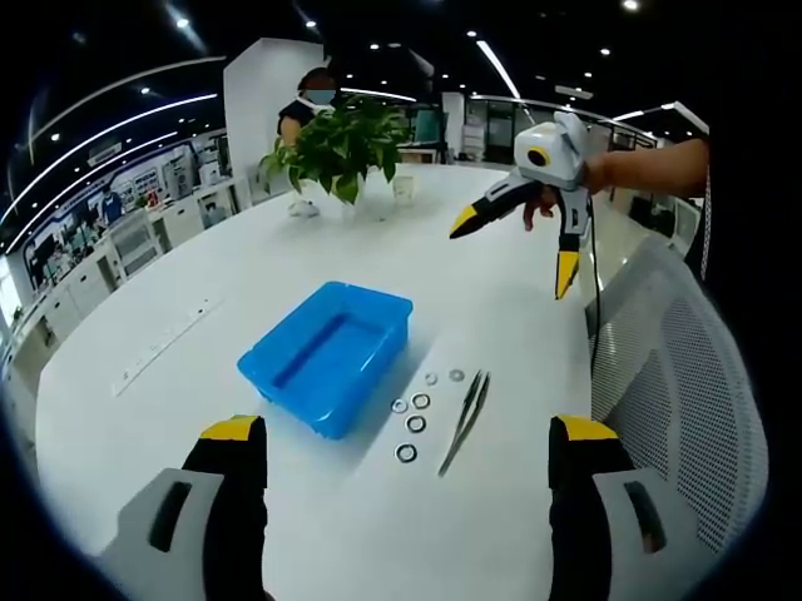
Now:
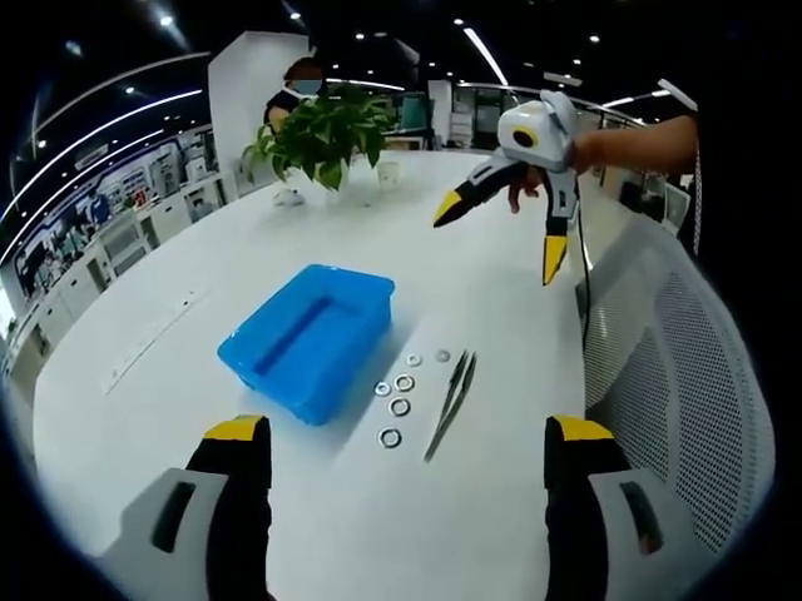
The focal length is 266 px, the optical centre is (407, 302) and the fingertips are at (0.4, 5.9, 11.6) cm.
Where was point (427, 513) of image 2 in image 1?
[439, 524]
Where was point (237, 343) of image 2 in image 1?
[257, 357]
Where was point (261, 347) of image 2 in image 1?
[280, 361]
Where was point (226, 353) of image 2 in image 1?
[245, 366]
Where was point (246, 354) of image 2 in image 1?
[265, 368]
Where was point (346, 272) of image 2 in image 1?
[365, 290]
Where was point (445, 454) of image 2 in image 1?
[458, 468]
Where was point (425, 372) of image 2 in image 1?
[440, 390]
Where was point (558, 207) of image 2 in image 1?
[570, 225]
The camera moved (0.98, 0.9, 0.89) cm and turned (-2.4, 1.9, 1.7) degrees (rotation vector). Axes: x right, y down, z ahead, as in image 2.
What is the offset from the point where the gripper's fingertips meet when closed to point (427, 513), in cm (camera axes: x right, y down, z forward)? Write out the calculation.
In image 1: (439, 524)
Lens distortion: too large to triangulate
Estimated depth ≈ 14.7 cm
Right of the camera ≈ 1.5 cm
Down from the camera ≈ 15.4 cm
From the fingertips = (right, down, depth) − fingertips = (1.5, 15.4, 14.7) − (0.4, 5.9, 11.6) = (1.1, 9.5, 3.1) cm
If I closed now, would that point be between the fingertips? no
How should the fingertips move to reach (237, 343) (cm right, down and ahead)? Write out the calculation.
In image 1: (257, 357)
Lens distortion: too large to triangulate
Estimated depth ≈ 22.6 cm
Right of the camera ≈ -17.1 cm
Down from the camera ≈ 4.2 cm
From the fingertips = (right, down, depth) − fingertips = (-17.1, 4.2, 22.6) − (0.4, 5.9, 11.6) = (-17.5, -1.7, 11.0) cm
If I closed now, would that point be between the fingertips? no
